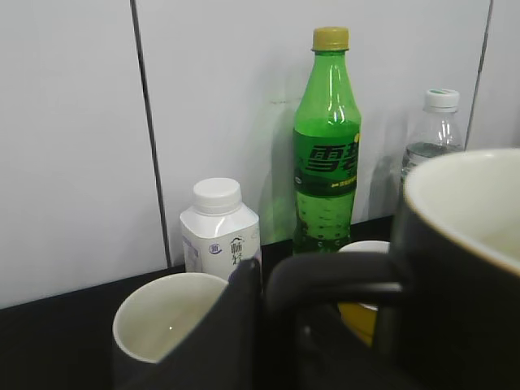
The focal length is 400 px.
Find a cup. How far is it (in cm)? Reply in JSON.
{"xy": [161, 312], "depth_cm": 25.4}
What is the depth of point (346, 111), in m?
0.324
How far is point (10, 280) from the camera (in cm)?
35.1
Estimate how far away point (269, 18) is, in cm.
35.0
